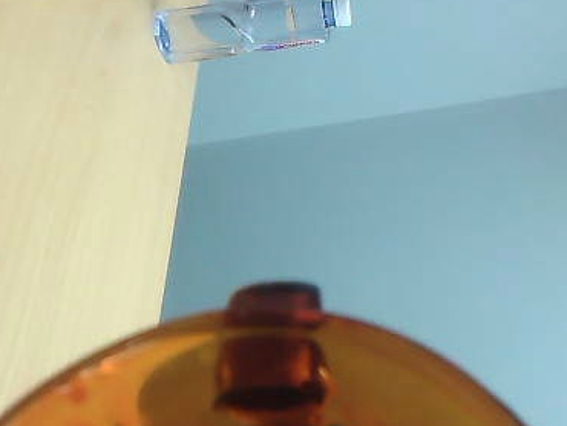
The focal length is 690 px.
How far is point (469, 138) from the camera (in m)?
2.45
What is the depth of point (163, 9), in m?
0.85
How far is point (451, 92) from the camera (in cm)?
248.3
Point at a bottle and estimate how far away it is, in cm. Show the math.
Position in the image: (296, 19)
Opposite edges: (157, 39), (349, 10)
Span in the image = √((349 - 157)² + (39 - 10)²) = 194 px
Actual span ≈ 23.2 cm
Distance = focal length × actual span / span in the image = 690 × 23.2 / 194 = 82.5 cm
